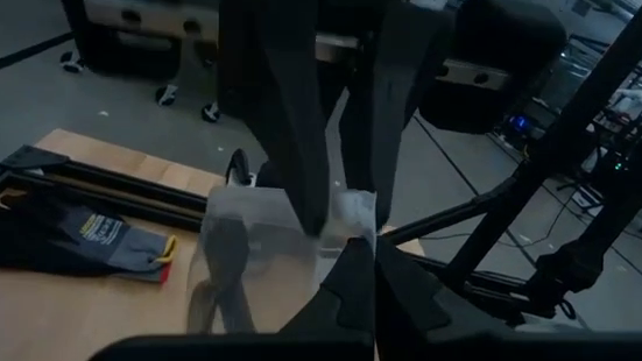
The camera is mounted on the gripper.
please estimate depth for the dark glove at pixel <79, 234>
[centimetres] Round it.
48 cm
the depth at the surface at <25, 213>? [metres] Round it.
0.48 m
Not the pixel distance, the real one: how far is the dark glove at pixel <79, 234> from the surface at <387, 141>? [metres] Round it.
0.49 m
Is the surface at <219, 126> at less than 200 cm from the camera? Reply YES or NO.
NO
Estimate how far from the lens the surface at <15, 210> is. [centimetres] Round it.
48 cm
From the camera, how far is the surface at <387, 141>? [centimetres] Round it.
12 cm
